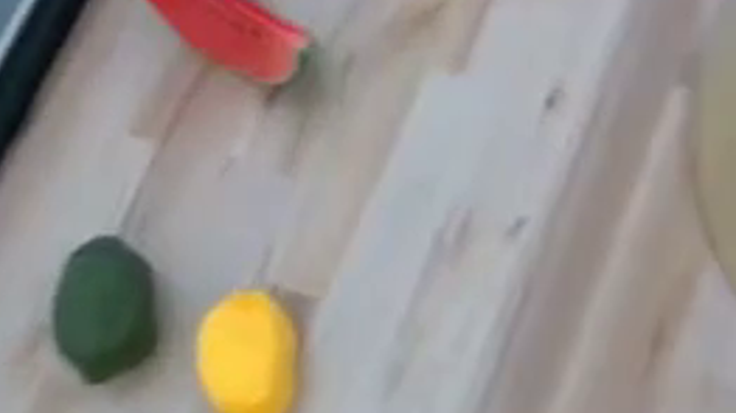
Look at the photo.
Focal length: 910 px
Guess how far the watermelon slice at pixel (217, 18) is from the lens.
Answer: ~49.8 centimetres
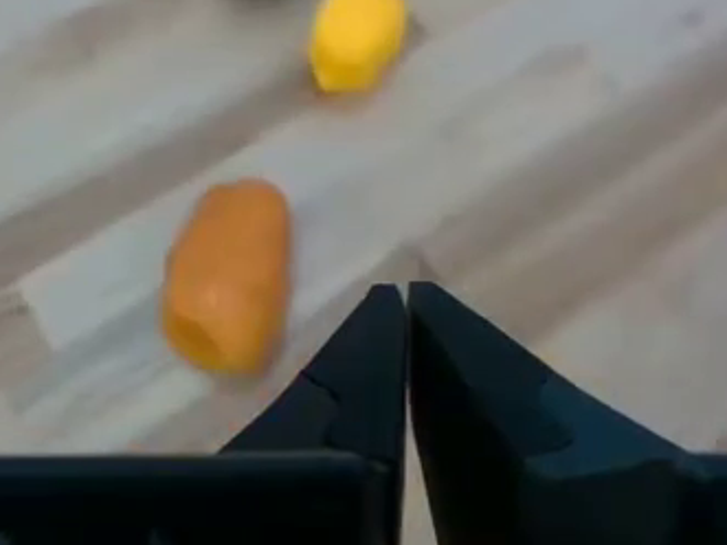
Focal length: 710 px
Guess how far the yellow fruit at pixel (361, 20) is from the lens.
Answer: ~38.2 centimetres
